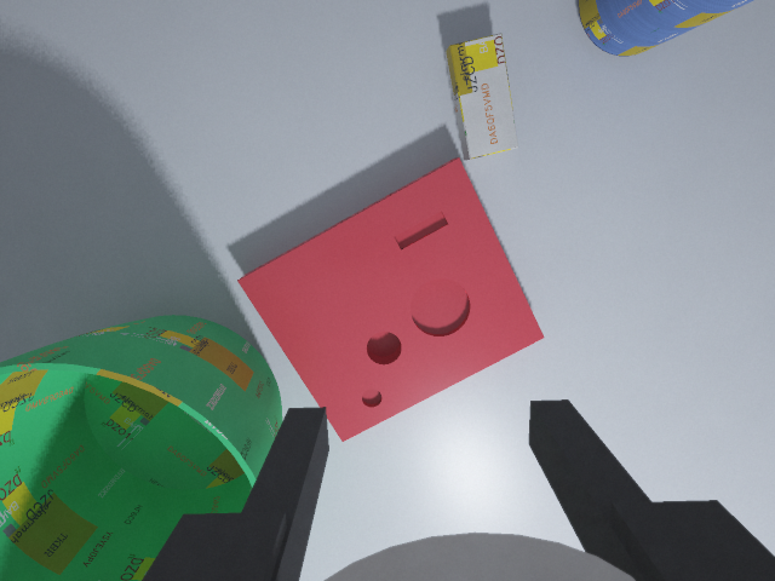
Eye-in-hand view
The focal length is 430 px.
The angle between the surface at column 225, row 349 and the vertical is 10°.
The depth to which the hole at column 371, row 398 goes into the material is 0.2 inches.
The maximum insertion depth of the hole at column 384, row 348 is 0.7 inches.
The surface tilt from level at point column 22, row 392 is 81°.
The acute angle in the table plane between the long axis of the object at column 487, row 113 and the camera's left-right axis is 77°.
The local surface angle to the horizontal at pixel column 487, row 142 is 0°.
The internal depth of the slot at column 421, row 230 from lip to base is 0.2 inches.
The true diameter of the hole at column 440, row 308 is 1.8 inches.
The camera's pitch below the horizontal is 76°.
